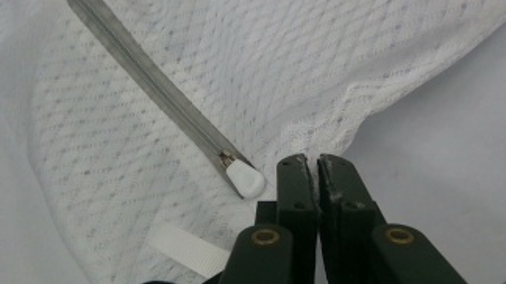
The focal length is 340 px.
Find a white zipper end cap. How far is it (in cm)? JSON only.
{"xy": [245, 178], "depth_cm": 12.9}
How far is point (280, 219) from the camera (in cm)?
7.8
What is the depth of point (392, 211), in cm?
12.3
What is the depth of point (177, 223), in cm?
13.5
